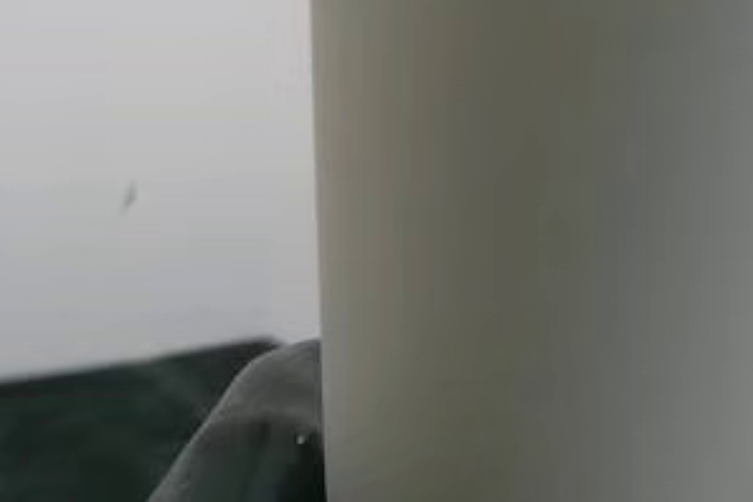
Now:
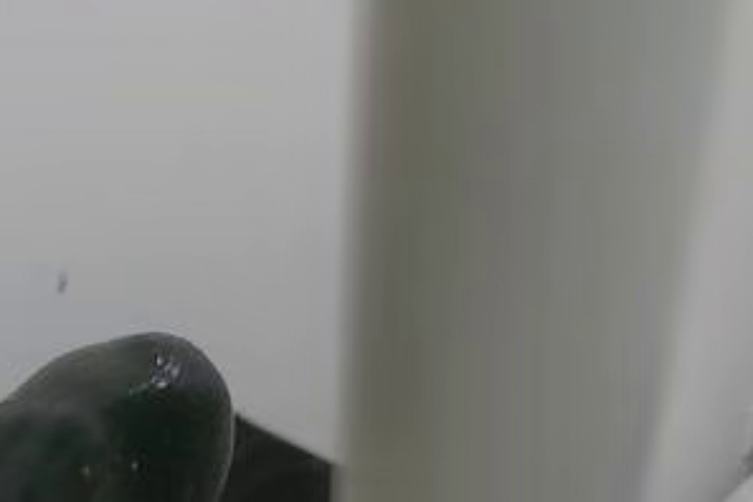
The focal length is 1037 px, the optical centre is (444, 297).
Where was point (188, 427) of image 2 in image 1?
on the gripper
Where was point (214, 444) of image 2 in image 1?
on the gripper
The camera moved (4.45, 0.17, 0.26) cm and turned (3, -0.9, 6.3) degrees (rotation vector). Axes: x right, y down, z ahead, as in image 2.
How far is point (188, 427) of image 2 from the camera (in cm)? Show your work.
In image 1: it moves with the camera, so can't triangulate
Estimated depth ≈ 9.1 cm
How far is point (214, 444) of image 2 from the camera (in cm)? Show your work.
In image 1: it moves with the camera, so can't triangulate
Estimated depth ≈ 9.6 cm
